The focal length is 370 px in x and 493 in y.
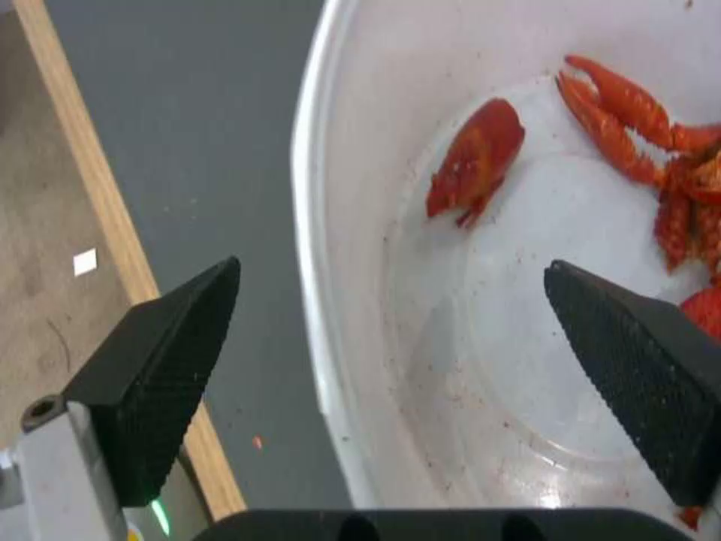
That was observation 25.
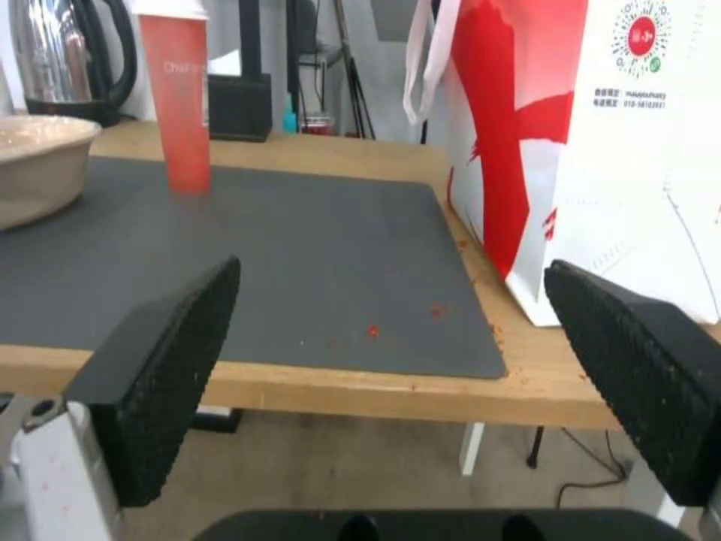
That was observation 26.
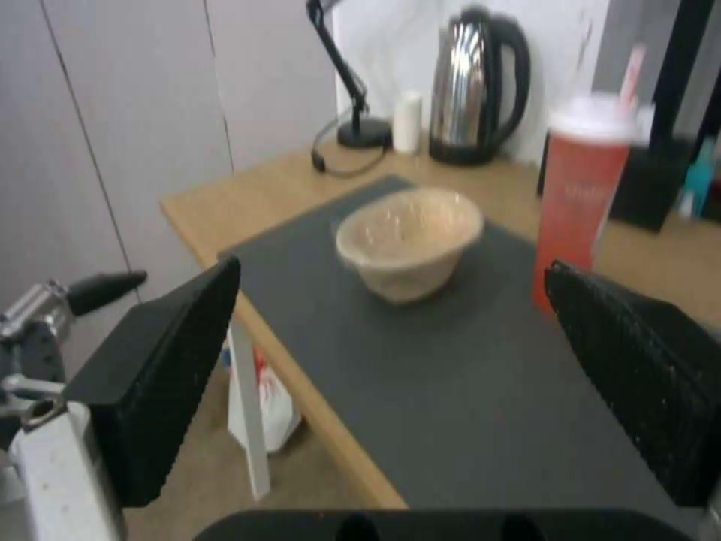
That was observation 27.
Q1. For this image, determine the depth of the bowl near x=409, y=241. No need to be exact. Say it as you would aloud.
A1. five hundred forty-four millimetres

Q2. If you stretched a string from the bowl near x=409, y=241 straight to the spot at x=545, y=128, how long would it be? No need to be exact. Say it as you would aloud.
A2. four hundred fifty-six millimetres

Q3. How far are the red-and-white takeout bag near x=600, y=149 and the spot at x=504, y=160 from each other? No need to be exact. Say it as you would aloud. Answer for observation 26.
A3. seventy-eight millimetres

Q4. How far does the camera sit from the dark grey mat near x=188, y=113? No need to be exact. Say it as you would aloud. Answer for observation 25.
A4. two hundred five millimetres

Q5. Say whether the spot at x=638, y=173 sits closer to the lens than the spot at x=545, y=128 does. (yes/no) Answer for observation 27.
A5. yes

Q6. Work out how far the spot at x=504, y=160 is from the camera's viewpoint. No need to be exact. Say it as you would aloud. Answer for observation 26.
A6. three hundred forty-eight millimetres

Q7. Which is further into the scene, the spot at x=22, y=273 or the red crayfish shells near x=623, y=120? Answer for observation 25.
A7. the spot at x=22, y=273

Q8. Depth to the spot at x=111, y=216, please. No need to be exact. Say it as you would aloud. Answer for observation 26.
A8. four hundred forty-six millimetres

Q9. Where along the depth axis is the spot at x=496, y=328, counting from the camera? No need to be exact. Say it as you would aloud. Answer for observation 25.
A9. one hundred seventy-three millimetres

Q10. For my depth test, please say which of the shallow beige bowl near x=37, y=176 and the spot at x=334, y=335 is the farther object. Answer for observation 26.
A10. the shallow beige bowl near x=37, y=176

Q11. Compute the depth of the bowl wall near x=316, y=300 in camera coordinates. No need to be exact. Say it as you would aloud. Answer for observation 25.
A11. eighty-six millimetres

